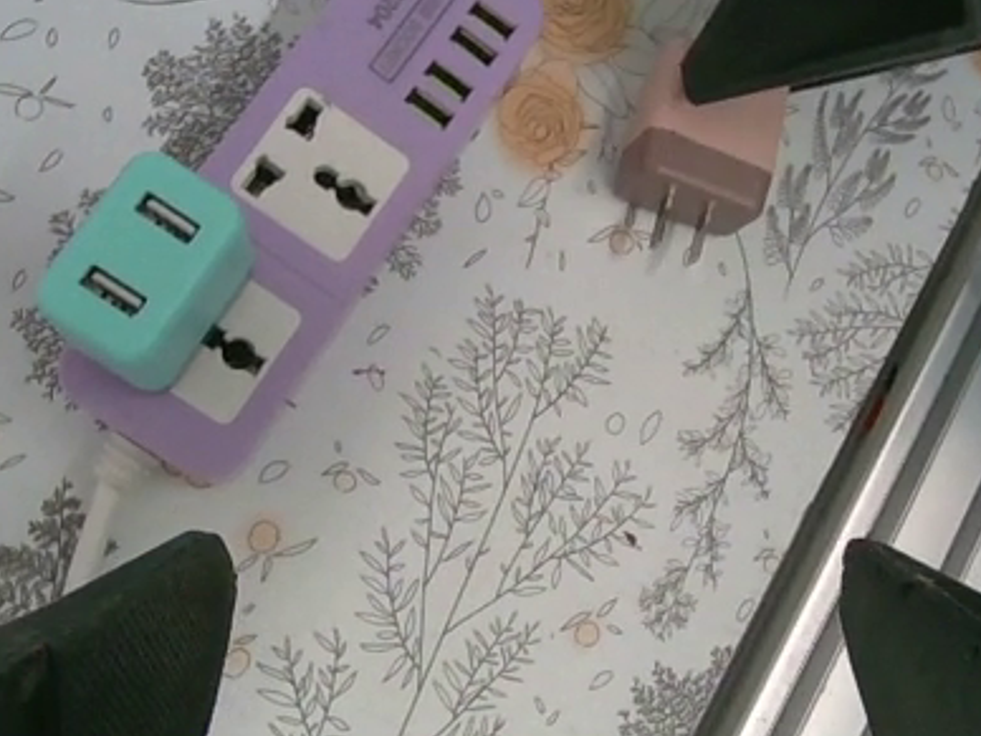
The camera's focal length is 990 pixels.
Q1. Measure the gap from the fingertips to the purple socket strip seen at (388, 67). [meters] Round it.
A1. 0.16

Q2. find the forward offset of the teal plug from the fingertips along the gripper's pointing direction
[meters] Round it.
A2. 0.06

Q3. Sideways adjustment for the teal plug? [meters] Round it. Positive means right.
A3. -0.08

